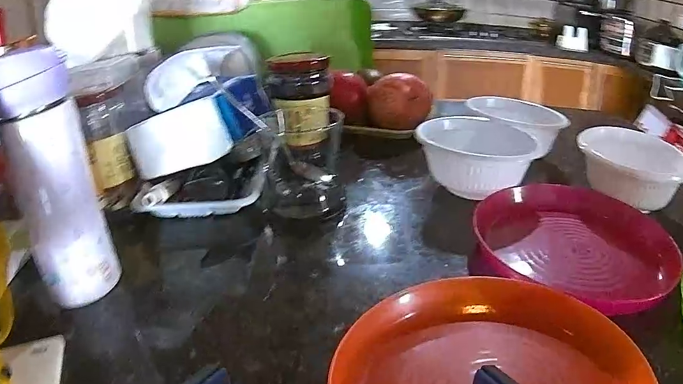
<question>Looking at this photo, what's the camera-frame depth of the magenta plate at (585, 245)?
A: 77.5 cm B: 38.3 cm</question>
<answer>B</answer>
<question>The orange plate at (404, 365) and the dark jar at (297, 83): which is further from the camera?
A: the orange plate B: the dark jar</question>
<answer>B</answer>
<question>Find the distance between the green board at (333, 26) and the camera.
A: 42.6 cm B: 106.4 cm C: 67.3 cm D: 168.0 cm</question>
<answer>C</answer>
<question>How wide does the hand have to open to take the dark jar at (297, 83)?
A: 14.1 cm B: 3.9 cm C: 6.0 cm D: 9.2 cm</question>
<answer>C</answer>
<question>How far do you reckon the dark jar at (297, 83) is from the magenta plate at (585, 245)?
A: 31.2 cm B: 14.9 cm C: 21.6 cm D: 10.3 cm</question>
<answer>A</answer>
